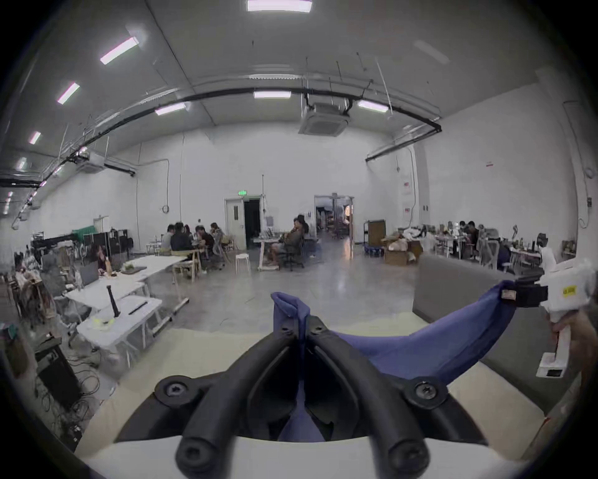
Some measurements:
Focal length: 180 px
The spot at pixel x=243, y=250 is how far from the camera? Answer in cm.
That's 661.2 cm.
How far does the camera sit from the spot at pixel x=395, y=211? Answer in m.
That's 7.455 m.
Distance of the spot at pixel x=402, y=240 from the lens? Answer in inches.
About 164.9 in from the camera.
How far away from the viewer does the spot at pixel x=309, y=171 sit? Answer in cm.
673.8 cm, roughly.
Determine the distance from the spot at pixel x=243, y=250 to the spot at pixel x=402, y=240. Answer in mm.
5450 mm or so.
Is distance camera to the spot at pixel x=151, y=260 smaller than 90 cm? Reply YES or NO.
NO
